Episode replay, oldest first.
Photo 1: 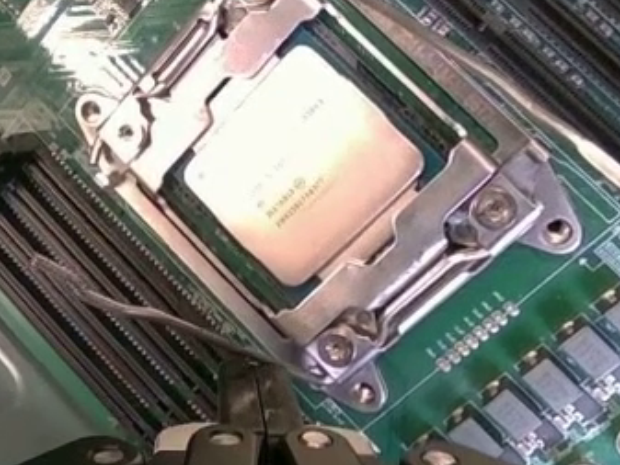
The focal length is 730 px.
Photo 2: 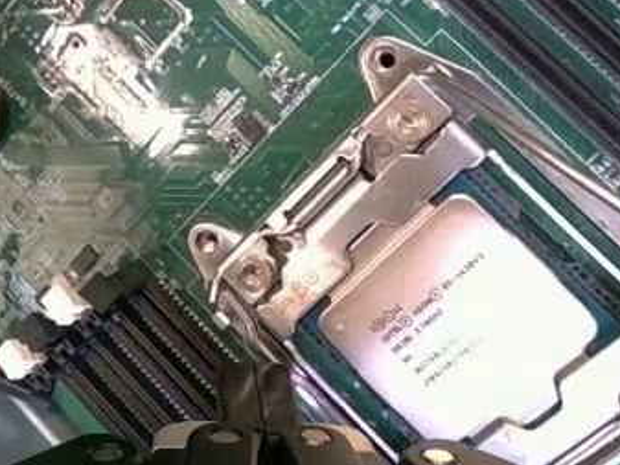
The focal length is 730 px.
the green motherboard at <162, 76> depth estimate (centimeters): 16.1
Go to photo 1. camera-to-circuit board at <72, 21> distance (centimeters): 17.1
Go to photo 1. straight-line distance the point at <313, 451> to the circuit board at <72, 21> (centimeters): 12.0
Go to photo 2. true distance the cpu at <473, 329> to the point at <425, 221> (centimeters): 2.4
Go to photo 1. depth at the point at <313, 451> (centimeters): 11.1
